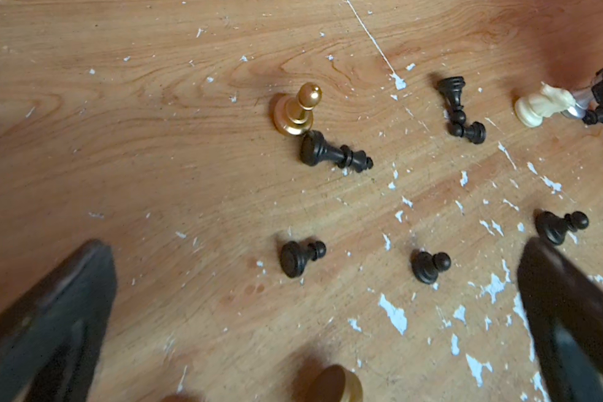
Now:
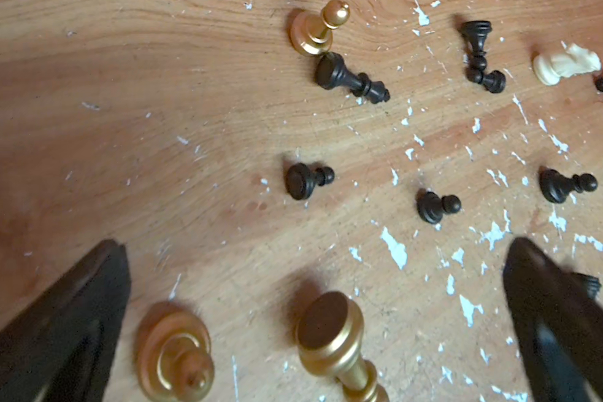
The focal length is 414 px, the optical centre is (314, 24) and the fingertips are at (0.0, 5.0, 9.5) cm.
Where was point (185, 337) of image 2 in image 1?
out of view
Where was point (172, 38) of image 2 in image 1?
[165, 141]
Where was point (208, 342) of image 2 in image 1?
out of view
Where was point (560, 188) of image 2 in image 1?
[556, 230]
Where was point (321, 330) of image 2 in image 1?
out of view
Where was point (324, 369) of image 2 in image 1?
out of view
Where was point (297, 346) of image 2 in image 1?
out of view
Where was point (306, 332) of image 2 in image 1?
out of view
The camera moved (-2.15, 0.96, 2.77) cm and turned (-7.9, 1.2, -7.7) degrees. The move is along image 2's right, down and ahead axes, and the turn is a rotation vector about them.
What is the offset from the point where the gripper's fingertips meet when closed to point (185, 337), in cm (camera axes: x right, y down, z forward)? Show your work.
In image 1: out of view, so can't triangulate
Depth: about 14.6 cm
Right of the camera: about -4.6 cm
Down from the camera: about 10.4 cm
Offset = (right, down, depth) - fingertips = (-4.6, 10.4, 14.6) - (0.0, 5.0, 9.5) = (-4.6, 5.4, 5.1) cm
Between the fingers? no
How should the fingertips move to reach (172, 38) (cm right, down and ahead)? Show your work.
In image 1: (165, 141)
Lens distortion: small
Without the rotation = (165, 141) rotated by (7.9, -1.2, 7.7) degrees = (149, 61)
Shift in x = 149 - 172 = -23 px
Pixels from centre = 149 - 314 = -165 px
Depth = (focal length * move right - pixels from centre * move ahead) / shift = (414 * (-2.15) - (-165) * 2.77) / (-23) = (-890.1 - (-457.05)) / (-23) = -433.05 / (-23) = 18.8 cm
Right of the camera = (x - centre x) * depth / focal length = (172 - 314) * 18.8 / 414 = -6.4 cm
Down from the camera = (y - centre y) * depth / focal length = (38 - 24) * 18.8 / 414 = 0.6 cm
Offset = (right, down, depth) - fingertips = (-6.4, 0.6, 18.8) - (0.0, 5.0, 9.5) = (-6.4, -4.4, 9.3) cm
Between the fingers? no
